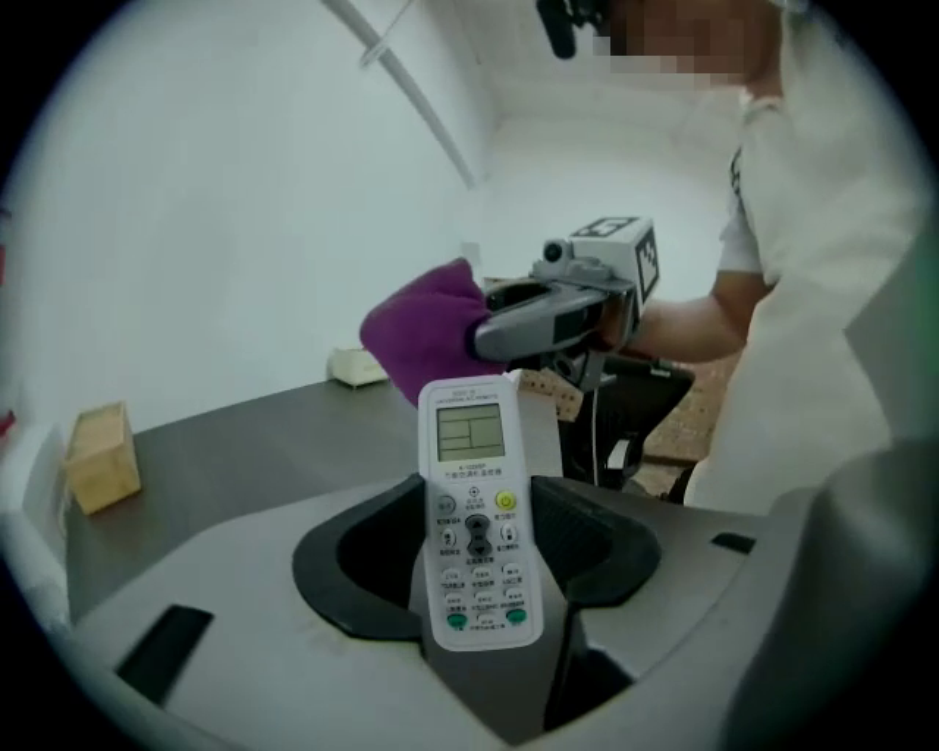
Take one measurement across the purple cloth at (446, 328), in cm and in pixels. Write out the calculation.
True size ≈ 6.6 cm
Edge pixels: (376, 357), (487, 312)
Size in the image = √((487 − 376)² + (357 − 312)²) = 120 px
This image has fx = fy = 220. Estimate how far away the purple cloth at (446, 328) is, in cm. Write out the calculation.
Depth = focal length × true size / size in the image = 220 × 6.6 / 120 = 12.1 cm
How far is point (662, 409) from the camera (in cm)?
77.5
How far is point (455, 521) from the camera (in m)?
0.082
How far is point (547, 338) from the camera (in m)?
0.123
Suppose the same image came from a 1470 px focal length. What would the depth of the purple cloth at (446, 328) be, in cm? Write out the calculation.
Depth = focal length × true size / size in the image = 1470 × 6.6 / 120 = 80.8 cm
